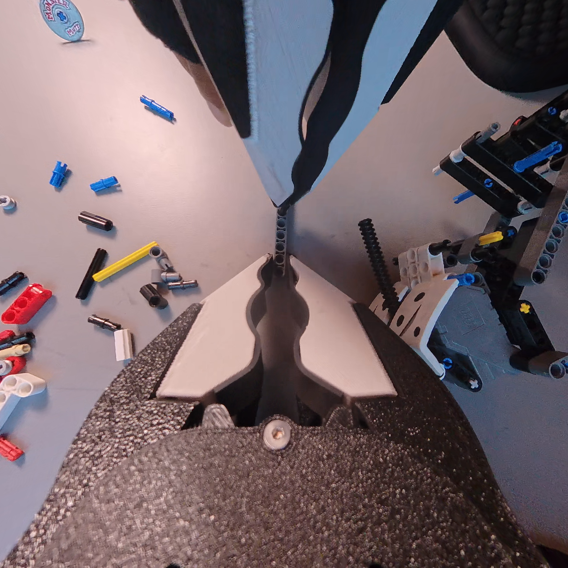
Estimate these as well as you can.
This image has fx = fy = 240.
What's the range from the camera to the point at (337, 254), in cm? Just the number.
16.0
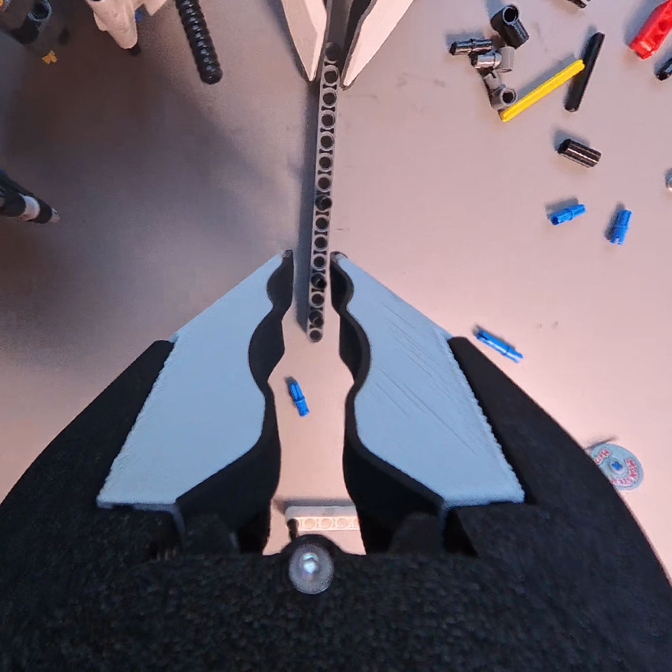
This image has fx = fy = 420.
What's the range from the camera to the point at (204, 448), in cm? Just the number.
7.2
